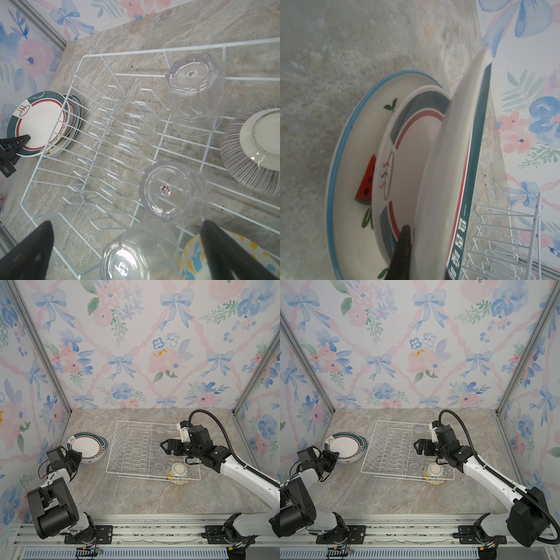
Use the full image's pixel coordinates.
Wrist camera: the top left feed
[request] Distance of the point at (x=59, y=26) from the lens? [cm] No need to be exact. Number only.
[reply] 60
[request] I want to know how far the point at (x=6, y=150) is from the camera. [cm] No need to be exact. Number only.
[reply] 38
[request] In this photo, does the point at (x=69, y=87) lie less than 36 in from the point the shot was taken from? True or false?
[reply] True.
